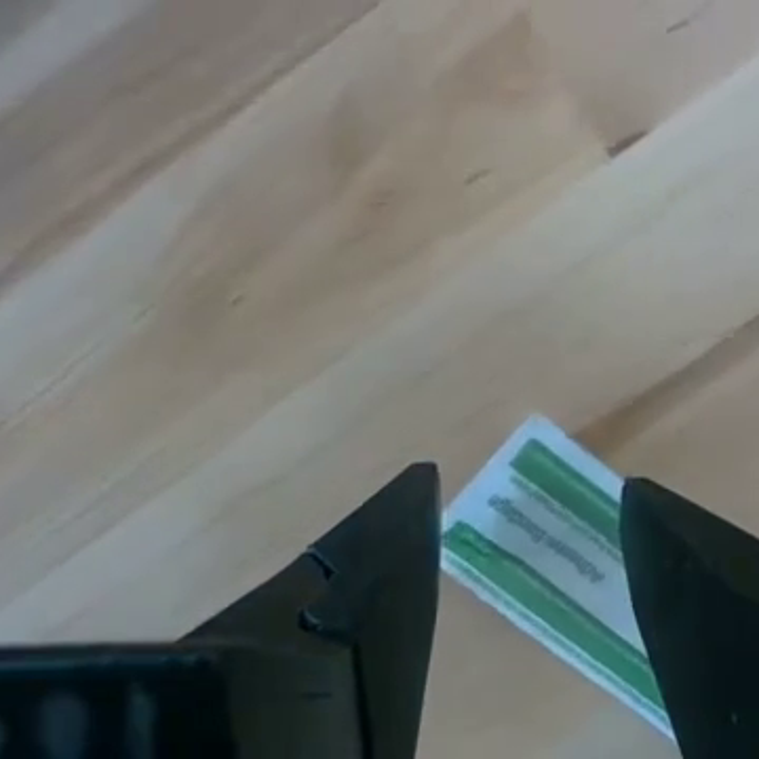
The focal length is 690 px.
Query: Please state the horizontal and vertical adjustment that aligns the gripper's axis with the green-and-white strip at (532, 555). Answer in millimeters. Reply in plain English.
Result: The sideways and vertical offset from the gripper's axis to the green-and-white strip at (532, 555) is 2 mm to the right and 21 mm down.
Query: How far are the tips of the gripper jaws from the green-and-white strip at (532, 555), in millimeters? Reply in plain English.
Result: The green-and-white strip at (532, 555) sits 26 mm from the gripper's fingertips.
